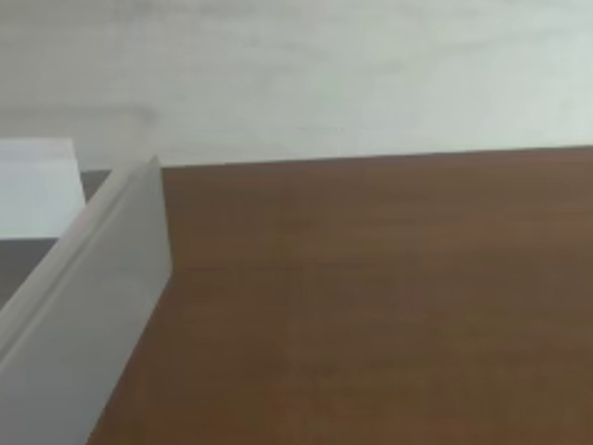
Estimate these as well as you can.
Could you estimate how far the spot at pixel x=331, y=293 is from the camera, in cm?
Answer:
46.5 centimeters
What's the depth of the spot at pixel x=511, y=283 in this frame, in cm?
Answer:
45.0 centimeters
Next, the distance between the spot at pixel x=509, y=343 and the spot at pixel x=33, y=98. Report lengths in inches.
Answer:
16.2 inches
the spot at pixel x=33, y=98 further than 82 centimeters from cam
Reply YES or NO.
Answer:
NO
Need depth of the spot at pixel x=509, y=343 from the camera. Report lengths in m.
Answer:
0.402 meters
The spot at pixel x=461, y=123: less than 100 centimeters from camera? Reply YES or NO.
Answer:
YES
